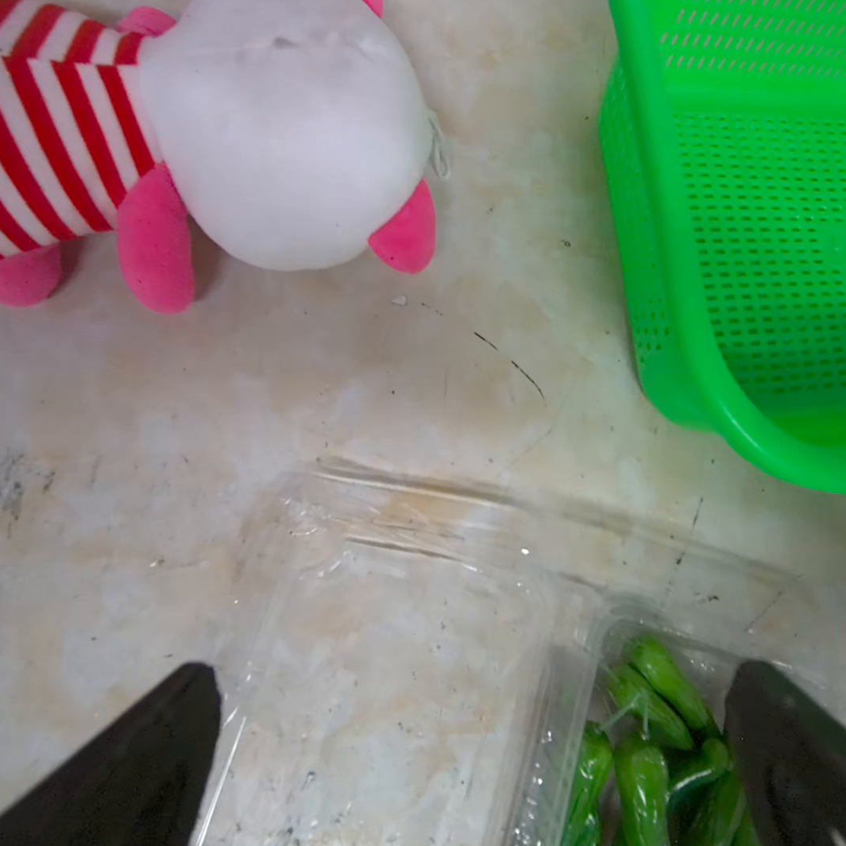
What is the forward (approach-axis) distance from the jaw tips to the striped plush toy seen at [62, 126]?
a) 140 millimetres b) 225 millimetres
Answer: a
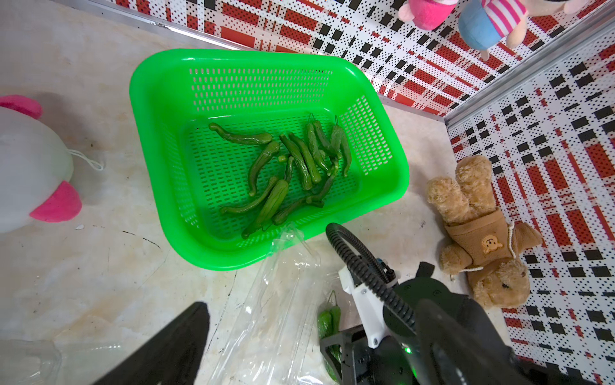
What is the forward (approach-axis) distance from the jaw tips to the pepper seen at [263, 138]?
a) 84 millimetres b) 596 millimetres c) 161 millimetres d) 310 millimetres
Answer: d
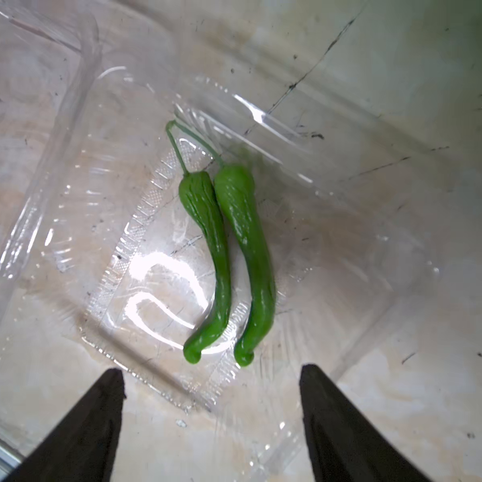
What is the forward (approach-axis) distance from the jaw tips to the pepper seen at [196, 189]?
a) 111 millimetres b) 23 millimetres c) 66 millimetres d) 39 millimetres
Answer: c
